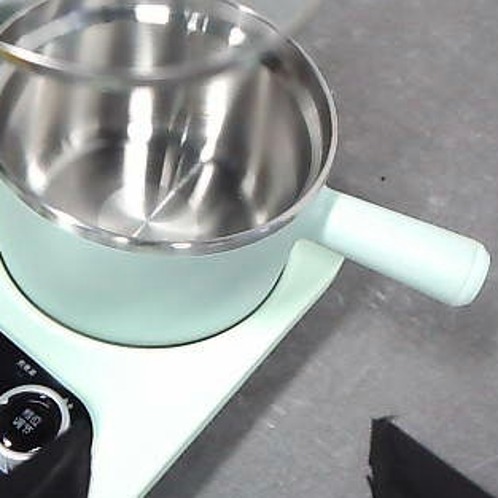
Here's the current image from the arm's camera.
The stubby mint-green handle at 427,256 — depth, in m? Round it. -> Approximately 0.32 m.
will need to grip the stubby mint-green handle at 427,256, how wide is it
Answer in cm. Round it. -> Approximately 3 cm.
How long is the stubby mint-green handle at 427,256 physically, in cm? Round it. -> Approximately 8 cm.
